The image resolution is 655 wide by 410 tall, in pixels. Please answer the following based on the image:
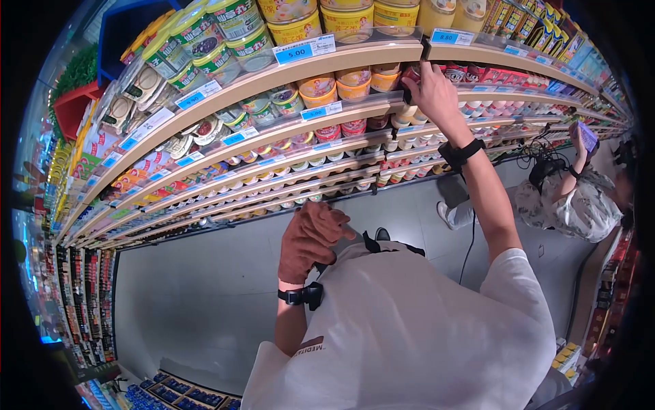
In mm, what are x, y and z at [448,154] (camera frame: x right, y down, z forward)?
(249, -105, 390)

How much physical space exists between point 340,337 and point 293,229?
0.26 m

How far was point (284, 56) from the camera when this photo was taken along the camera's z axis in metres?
0.26

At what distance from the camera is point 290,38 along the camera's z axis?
244 mm

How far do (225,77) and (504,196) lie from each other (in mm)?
548

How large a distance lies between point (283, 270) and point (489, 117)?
0.88m

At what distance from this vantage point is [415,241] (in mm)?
1457

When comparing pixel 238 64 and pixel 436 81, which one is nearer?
pixel 238 64

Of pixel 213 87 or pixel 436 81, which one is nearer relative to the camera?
pixel 213 87

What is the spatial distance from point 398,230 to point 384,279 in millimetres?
1189

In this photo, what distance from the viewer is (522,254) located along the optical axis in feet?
0.79

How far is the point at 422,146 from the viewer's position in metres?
0.85

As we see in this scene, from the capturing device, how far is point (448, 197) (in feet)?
4.38

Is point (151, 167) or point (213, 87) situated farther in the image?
point (151, 167)

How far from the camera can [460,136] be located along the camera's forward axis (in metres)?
0.33

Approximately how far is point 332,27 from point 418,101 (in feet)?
0.73

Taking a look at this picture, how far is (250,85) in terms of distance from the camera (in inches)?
11.74

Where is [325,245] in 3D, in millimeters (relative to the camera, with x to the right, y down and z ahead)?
(-15, 102, 497)

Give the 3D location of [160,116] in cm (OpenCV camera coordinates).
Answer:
(-32.4, -16.4, 27.0)

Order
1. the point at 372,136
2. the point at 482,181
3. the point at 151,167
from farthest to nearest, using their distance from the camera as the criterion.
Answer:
the point at 372,136 > the point at 151,167 > the point at 482,181

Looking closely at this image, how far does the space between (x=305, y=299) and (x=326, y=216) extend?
0.671ft

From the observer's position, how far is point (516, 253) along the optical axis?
24.6 centimetres

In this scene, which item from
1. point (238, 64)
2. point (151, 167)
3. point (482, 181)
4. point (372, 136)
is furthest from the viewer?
point (372, 136)
